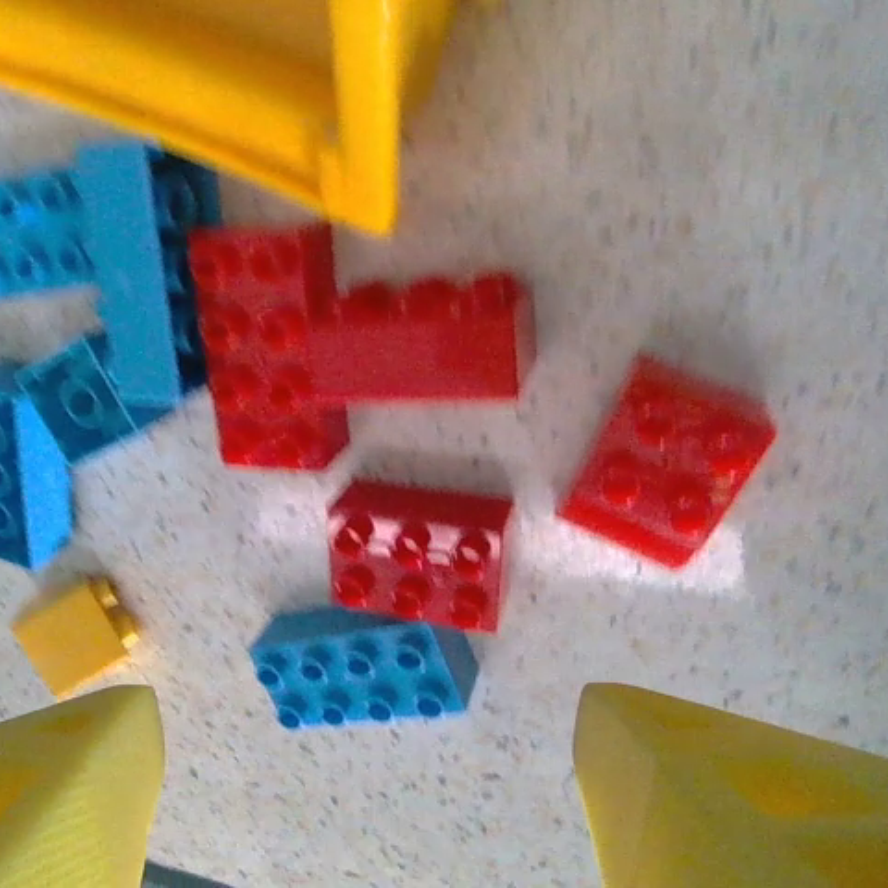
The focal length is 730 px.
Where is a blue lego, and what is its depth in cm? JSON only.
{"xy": [335, 666], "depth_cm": 21.7}
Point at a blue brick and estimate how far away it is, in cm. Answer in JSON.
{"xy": [13, 491], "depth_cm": 23.3}
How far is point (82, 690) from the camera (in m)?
0.285
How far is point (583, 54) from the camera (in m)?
0.153
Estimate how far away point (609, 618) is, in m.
0.201
